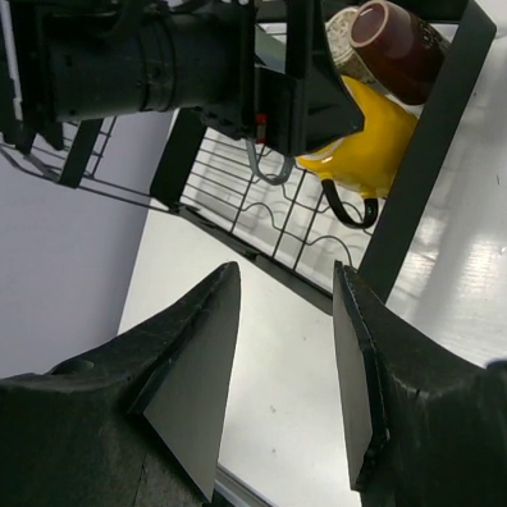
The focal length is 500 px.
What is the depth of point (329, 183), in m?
0.41
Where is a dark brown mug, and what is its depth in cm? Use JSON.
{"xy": [401, 49], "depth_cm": 40.4}
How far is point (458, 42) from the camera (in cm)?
40.0
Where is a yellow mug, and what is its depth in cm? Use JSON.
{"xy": [361, 161], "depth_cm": 41.0}
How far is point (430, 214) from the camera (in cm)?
45.0
